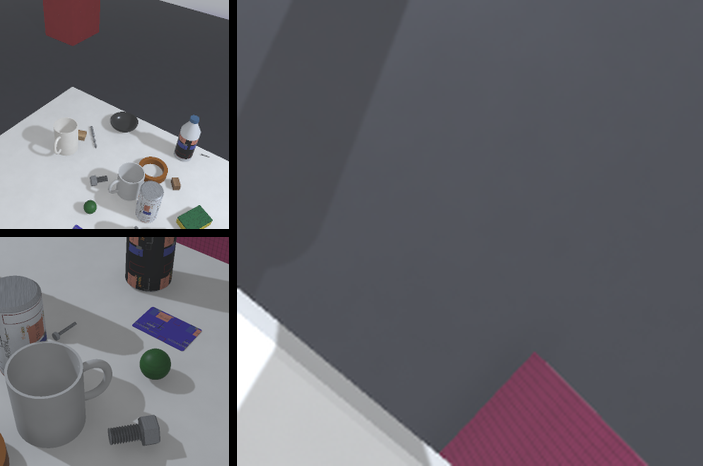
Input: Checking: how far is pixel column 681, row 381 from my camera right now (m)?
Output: 1.32 m.
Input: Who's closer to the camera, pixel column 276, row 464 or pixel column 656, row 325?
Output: Pixel column 276, row 464.
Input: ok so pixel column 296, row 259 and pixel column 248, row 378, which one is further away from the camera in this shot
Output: Pixel column 296, row 259.
